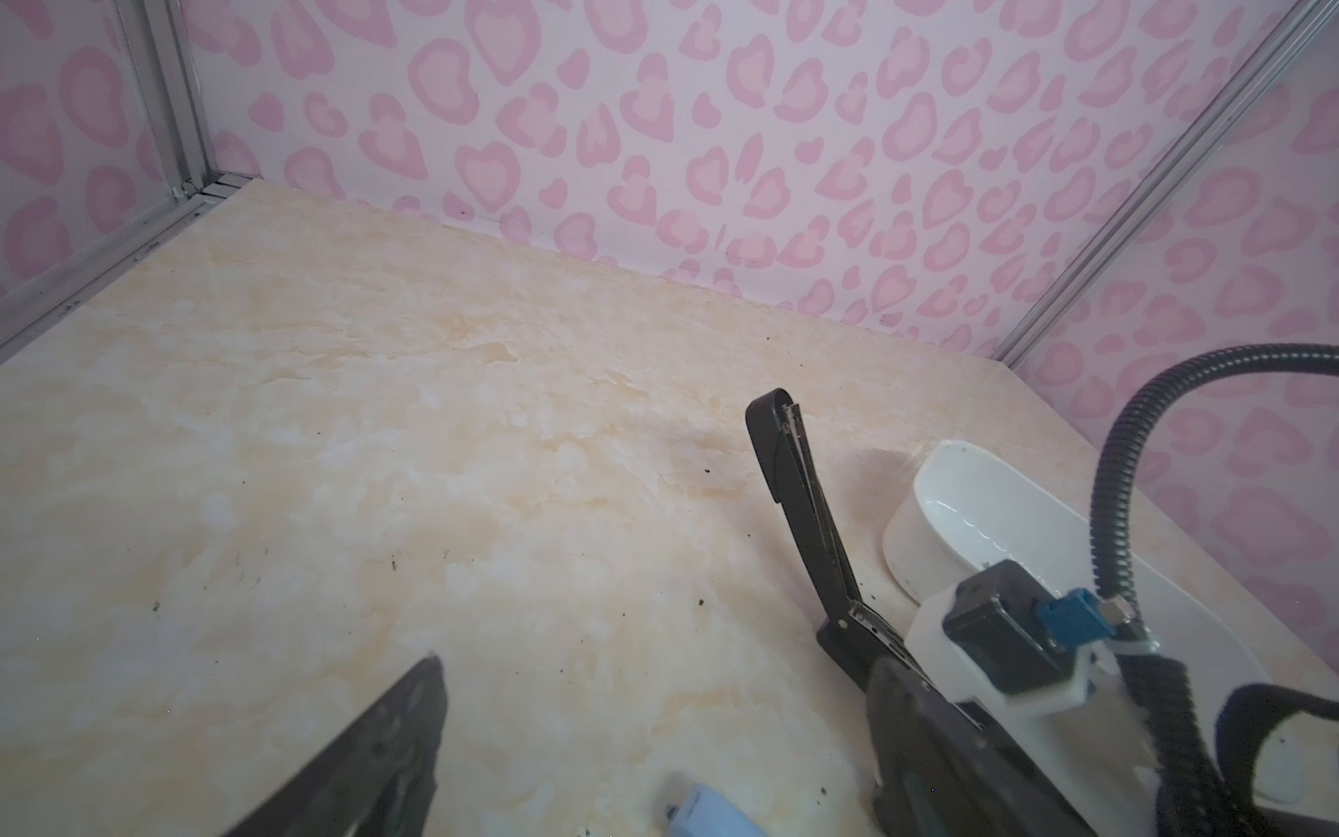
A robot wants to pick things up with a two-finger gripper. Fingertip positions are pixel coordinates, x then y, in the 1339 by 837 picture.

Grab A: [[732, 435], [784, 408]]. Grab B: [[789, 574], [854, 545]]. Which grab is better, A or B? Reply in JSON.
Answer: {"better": "B", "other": "off_balance"}

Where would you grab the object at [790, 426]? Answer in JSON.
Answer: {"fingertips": [[792, 571], [845, 531]]}

